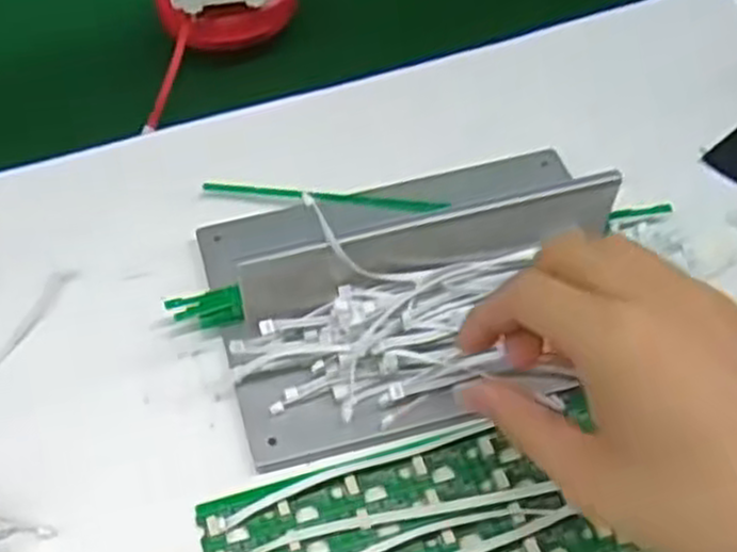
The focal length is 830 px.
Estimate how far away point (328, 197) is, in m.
0.437
